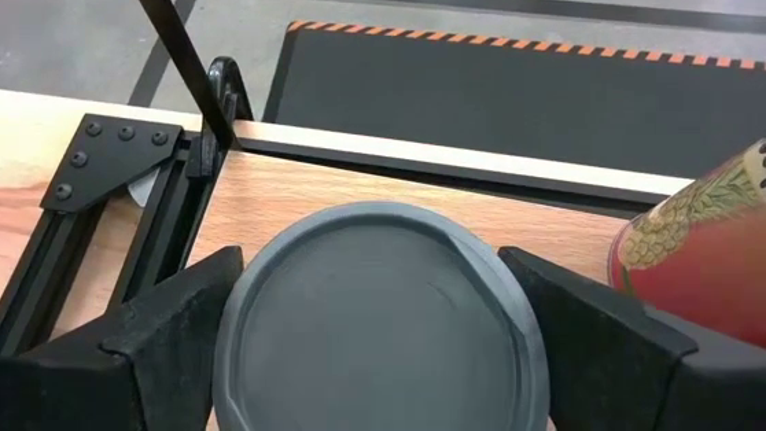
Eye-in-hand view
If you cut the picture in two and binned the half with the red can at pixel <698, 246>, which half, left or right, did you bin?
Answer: Right.
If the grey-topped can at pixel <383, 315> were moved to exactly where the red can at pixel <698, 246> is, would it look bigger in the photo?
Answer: No.
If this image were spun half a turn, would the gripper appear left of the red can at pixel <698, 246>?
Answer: No.
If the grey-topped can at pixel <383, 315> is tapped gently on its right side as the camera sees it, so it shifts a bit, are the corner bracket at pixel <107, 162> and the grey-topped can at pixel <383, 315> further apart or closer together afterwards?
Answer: Closer together.
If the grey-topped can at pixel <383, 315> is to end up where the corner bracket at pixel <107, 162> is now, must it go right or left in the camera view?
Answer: Left.
